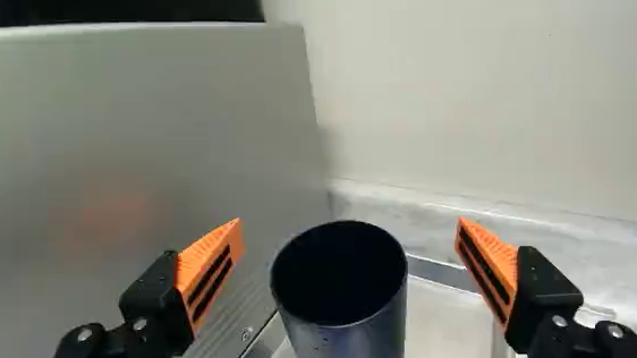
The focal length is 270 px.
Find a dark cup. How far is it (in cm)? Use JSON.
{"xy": [340, 274], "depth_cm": 22.7}
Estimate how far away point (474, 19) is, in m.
0.282
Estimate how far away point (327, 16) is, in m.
0.350
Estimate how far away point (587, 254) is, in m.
0.297
